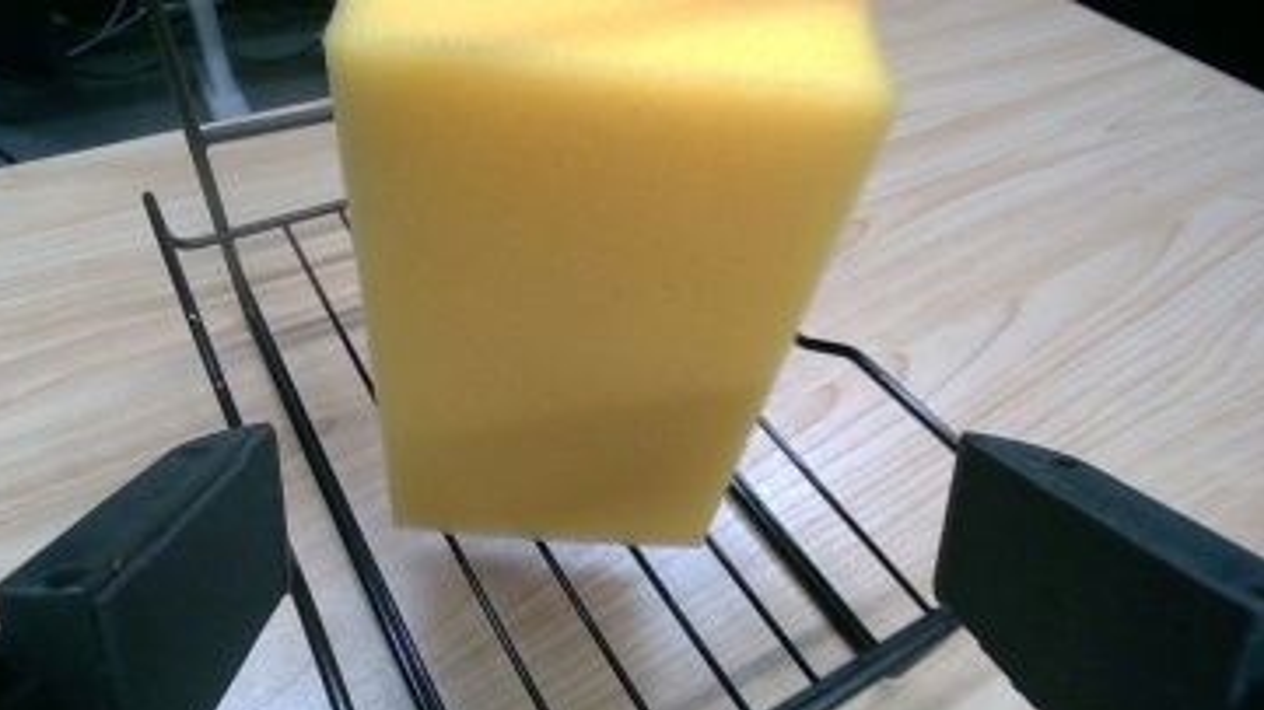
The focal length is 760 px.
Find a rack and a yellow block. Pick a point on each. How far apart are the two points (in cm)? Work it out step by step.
Rack: at (719, 638), depth ≈ 19.7 cm
Yellow block: at (610, 148), depth ≈ 9.5 cm
Offset across the image ≈ 9.8 cm
Depth offset = 19.7 − 9.5 = 10.2 cm
Straight-line distance = √(offset across the image² + depth offset²) = √(9.8² + 10.2²) = 14.1 cm
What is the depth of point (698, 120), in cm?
9.2
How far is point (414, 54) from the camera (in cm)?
8.7
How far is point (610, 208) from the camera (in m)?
0.101
